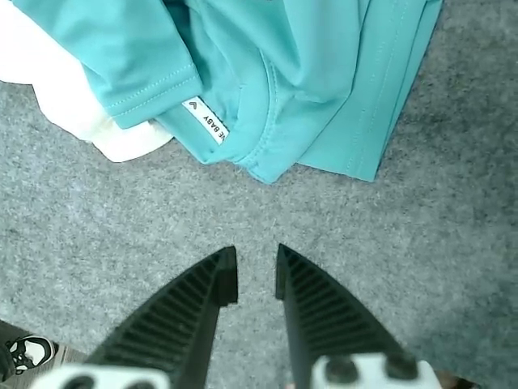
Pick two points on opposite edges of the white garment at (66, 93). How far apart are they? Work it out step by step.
True size ≈ 3.5 cm
Edges: (46, 117), (84, 72)
Apparent size = sqrt((84 - 46)^2 + (117 - 72)^2) = 59 px
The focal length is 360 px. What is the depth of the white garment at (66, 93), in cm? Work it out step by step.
Distance from the camera = focal length * true size / apparent size = 360 * 3.5 / 59 = 21.4 cm
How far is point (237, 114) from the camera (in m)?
0.22
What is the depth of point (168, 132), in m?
0.23
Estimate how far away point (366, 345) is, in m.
0.08
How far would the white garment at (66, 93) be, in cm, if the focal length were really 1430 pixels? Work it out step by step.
Distance from the camera = focal length * true size / apparent size = 1430 * 3.5 / 59 = 84.8 cm
